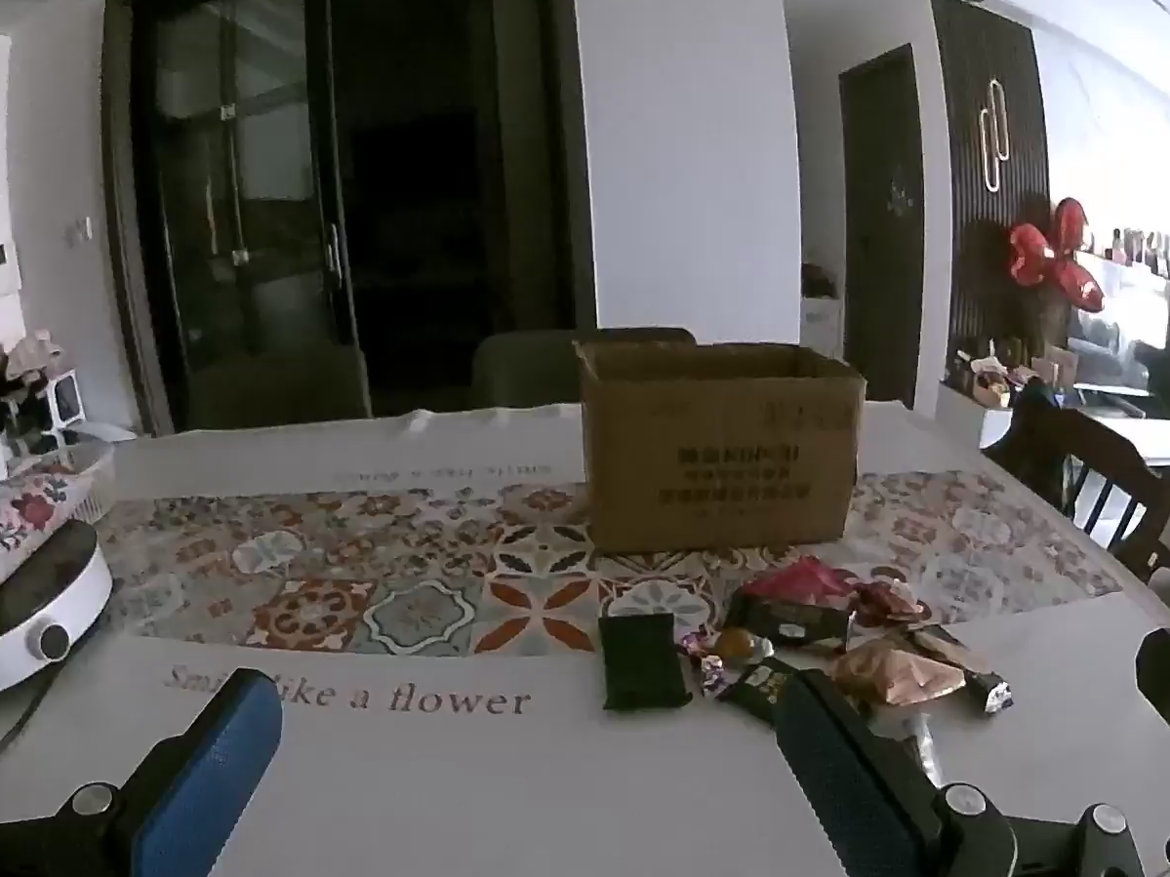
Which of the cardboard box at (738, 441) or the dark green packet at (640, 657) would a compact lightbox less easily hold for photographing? the cardboard box
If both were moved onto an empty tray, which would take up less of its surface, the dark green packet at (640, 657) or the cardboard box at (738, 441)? the dark green packet
